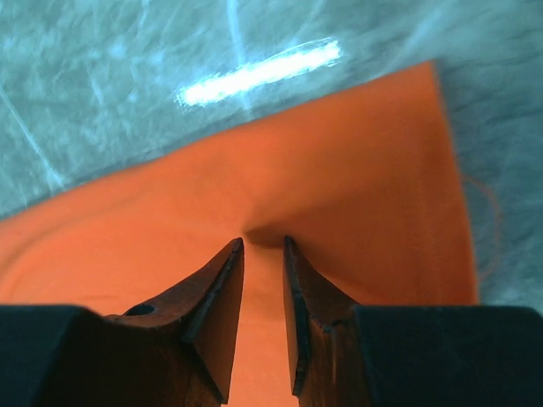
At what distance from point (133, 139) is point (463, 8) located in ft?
0.45

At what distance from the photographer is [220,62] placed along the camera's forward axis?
0.13 metres

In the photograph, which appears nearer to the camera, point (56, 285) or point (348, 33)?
point (348, 33)

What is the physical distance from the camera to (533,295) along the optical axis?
0.394 ft

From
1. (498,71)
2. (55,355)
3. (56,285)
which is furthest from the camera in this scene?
(56,285)

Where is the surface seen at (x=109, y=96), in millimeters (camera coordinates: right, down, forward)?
(-73, -48, 156)

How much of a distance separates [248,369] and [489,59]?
0.18m

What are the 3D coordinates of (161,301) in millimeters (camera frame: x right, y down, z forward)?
(-26, 23, 83)

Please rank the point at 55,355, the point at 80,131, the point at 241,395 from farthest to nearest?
the point at 241,395
the point at 80,131
the point at 55,355

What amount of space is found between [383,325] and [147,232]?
164 mm

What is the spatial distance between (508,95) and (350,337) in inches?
3.81

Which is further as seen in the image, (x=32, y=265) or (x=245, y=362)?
(x=32, y=265)

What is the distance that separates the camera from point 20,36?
0.528 feet

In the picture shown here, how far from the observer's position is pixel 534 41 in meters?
0.09

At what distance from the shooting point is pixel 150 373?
5.5cm

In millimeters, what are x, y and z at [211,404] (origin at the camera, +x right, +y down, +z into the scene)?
(-16, 54, 92)

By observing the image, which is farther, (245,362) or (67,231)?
(67,231)

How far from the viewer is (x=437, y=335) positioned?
0.105 feet

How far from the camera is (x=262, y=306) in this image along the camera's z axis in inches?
6.53

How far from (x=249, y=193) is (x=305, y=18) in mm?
67

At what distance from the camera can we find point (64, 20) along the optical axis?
0.15 m

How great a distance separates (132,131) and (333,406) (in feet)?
0.47

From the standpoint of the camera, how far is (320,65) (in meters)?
0.12
